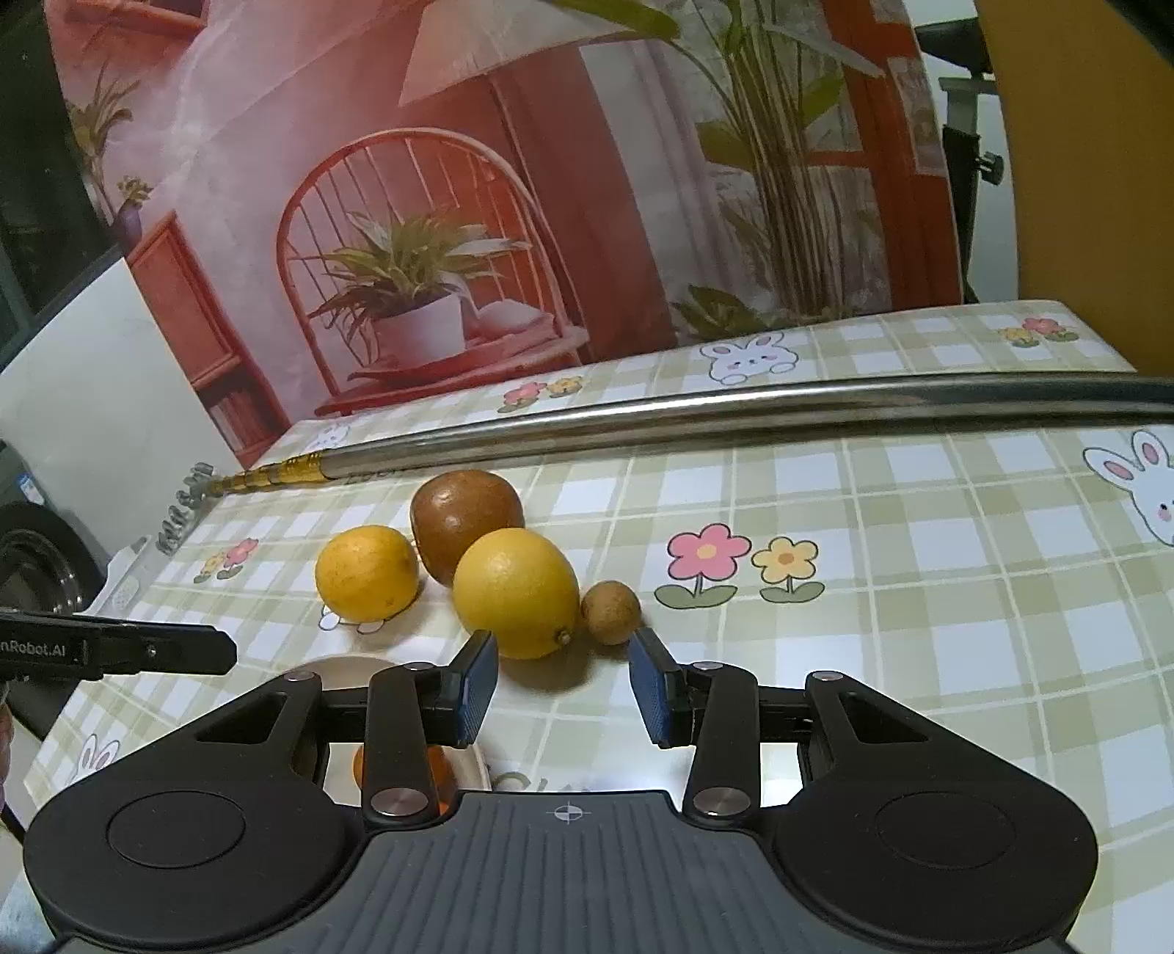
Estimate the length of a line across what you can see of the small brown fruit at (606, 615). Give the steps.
True size: about 2.6 cm
Endpoints: (590, 632), (632, 590)
Size in pixels = sqrt((632 - 590)^2 + (632 - 590)^2) = 59 px
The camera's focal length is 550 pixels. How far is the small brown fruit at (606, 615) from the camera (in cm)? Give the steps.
Distance = focal length * true size / size in pixels = 550 * 2.6 / 59 = 24.2 cm
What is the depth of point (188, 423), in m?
1.201
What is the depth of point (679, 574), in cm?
26.3
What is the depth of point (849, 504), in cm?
25.5
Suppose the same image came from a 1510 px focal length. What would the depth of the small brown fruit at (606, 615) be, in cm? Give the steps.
Distance = focal length * true size / size in pixels = 1510 * 2.6 / 59 = 66.5 cm
